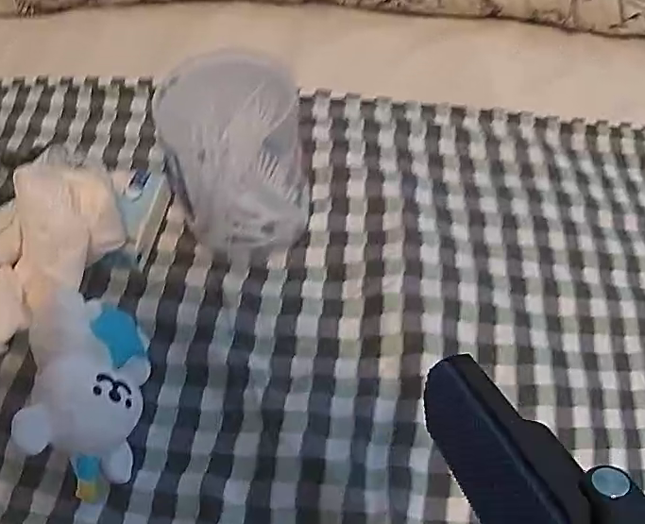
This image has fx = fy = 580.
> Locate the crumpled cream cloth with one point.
(26, 251)
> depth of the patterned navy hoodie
I can't answer that: there isn't a patterned navy hoodie in the photo.
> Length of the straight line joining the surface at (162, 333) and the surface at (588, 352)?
I'd say 8.0 inches.
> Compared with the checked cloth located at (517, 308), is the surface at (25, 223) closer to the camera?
Yes.
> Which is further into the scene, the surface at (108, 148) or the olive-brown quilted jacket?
I don't see an olive-brown quilted jacket.
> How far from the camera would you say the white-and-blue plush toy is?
Its depth is about 7.7 inches.
